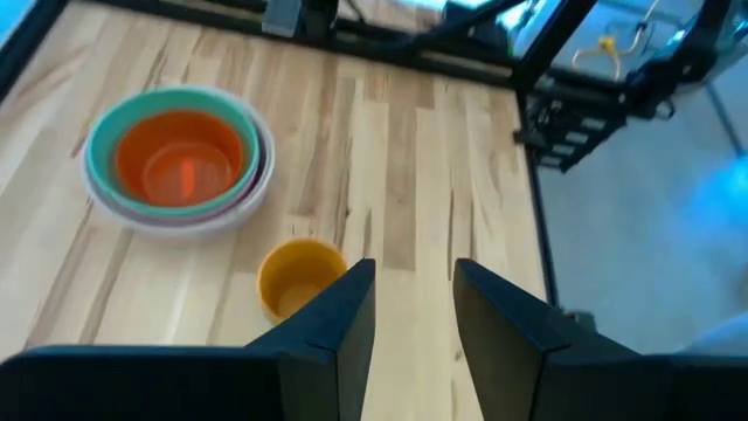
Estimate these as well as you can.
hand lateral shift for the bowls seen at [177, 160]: Left 236 millimetres
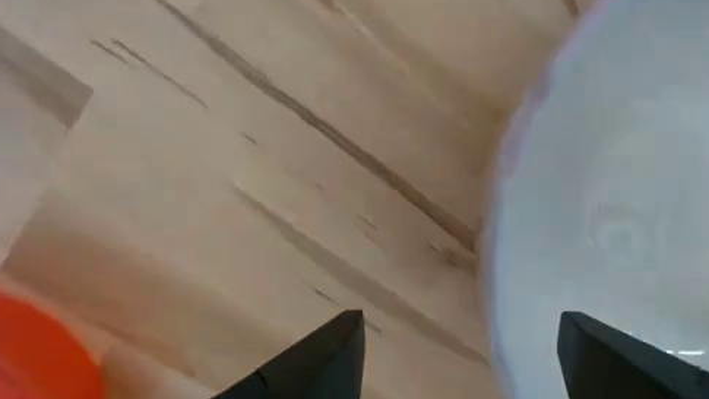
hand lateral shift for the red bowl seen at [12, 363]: Left 175 millimetres
